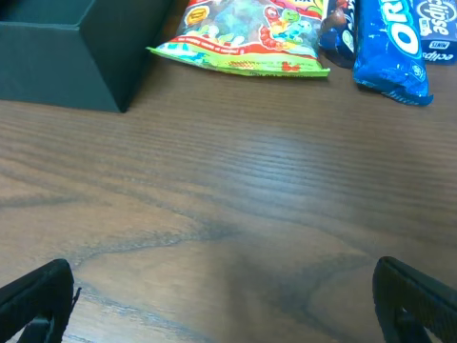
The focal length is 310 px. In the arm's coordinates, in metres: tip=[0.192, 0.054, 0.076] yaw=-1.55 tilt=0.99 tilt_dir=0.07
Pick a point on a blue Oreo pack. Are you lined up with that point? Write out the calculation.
Blue Oreo pack: at (388, 66)
Spot straight below the gripper: (230, 318)
Error right in the picture: about 0.115 m
Error up in the picture: about 0.159 m
Picture right, in the arm's axes = (cos(yaw), sin(yaw)) = (cos(-1.55), sin(-1.55)) = (0.021, -1.000)
Picture up, in the arm's axes = (-sin(yaw), cos(yaw)) = (1.000, 0.021)
Move = error right * picture right + error up * picture up = 0.115 * (0.021, -1.000) + 0.159 * (1.000, 0.021) = (0.161, -0.112) m
Target = tip + move = (0.192, 0.054) + (0.161, -0.112) = (0.353, -0.058) m
Length of the move = sqrt(0.161^2 + (-0.112)^2) = 0.196 m
Lined up (within 0.02 m)? 0.196 >= 0.02, so no
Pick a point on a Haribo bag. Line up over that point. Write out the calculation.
Haribo bag: at (245, 37)
Spot straight below the gripper: (230, 318)
Error right in the picture: about 0.015 m
Error up in the picture: about 0.212 m
Picture right, in the arm's axes = (cos(yaw), sin(yaw)) = (cos(-1.55), sin(-1.55)) = (0.021, -1.000)
Picture up, in the arm's axes = (-sin(yaw), cos(yaw)) = (1.000, 0.021)
Move = error right * picture right + error up * picture up = 0.015 * (0.021, -1.000) + 0.212 * (1.000, 0.021) = (0.212, -0.011) m
Target = tip + move = (0.192, 0.054) + (0.212, -0.011) = (0.404, 0.043) m
Length of the move = sqrt(0.212^2 + (-0.011)^2) = 0.212 m
Lined up already (within 0.02 m)? 0.212 >= 0.02, so no
